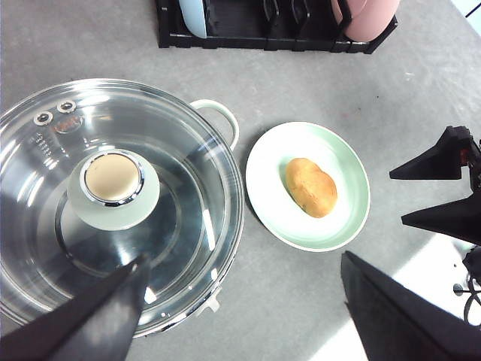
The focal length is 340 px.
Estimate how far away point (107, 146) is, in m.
0.403
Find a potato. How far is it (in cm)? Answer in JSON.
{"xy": [311, 187], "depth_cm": 49.0}
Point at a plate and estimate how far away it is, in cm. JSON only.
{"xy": [297, 139], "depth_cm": 55.5}
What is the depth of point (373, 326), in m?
0.100
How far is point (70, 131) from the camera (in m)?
0.346
